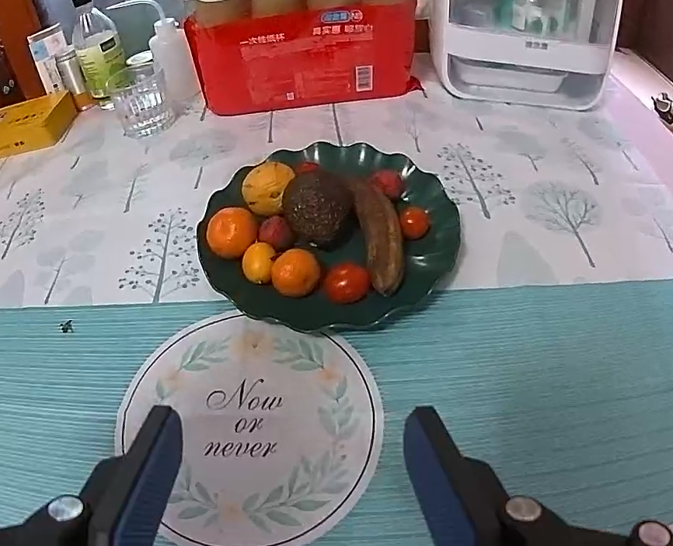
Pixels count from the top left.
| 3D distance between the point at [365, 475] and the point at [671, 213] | 46.3cm |
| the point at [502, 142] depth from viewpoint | 55.1cm |
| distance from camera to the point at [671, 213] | 46.1cm |
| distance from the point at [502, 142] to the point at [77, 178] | 54.9cm |
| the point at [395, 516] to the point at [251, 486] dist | 10.1cm |
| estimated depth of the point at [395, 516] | 28.4cm |
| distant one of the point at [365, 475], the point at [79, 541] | the point at [365, 475] |
